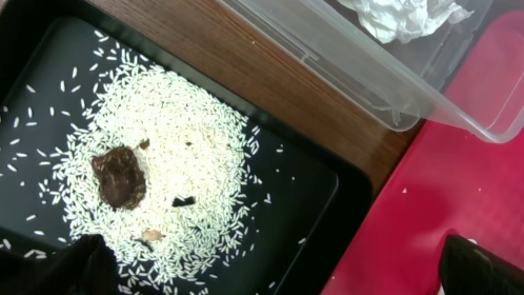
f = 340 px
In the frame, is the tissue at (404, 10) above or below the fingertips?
above
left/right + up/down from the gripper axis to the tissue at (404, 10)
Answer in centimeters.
right by 9.2 cm, up by 4.3 cm
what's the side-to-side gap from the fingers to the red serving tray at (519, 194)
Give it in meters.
right by 0.259 m
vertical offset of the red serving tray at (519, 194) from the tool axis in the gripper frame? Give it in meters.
down by 0.147 m
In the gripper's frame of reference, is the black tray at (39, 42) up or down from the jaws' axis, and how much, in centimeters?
up by 2.8 cm
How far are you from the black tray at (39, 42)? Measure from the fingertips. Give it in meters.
roughly 0.217 m
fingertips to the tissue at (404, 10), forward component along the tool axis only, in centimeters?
roughly 18.8 cm
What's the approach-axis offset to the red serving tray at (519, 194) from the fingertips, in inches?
roughly 8.9 in
